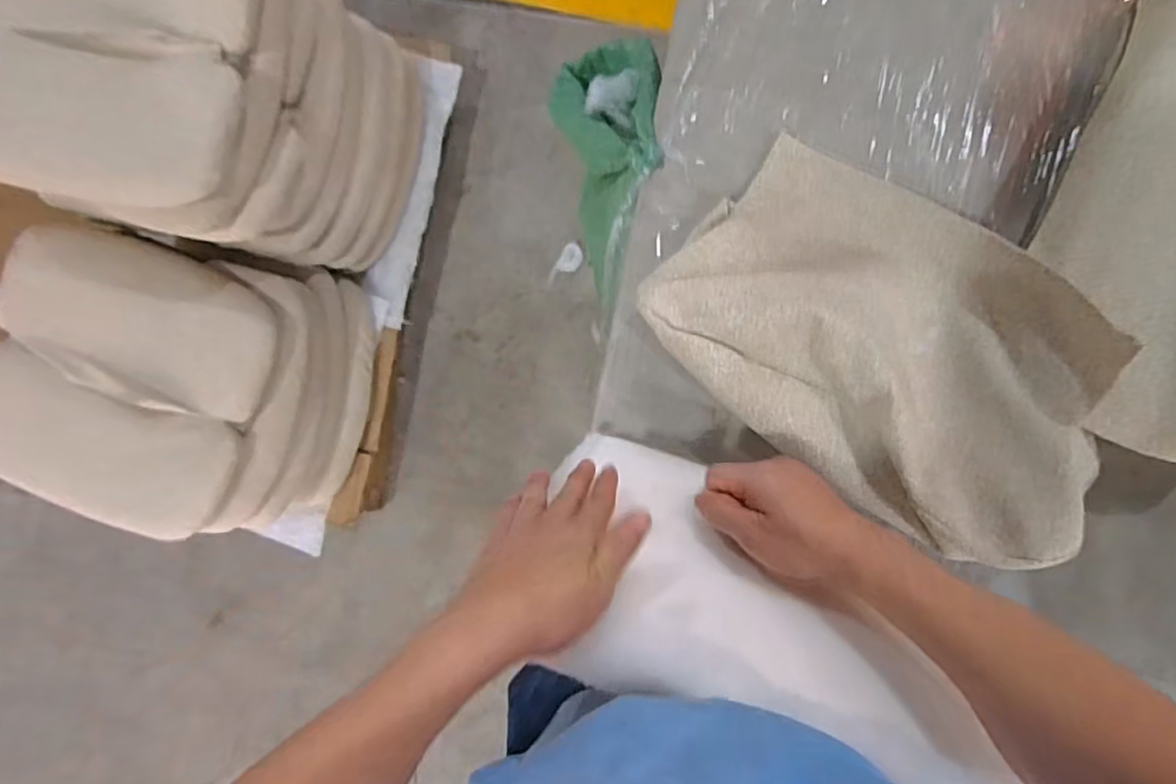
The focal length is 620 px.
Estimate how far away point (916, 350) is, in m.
0.471
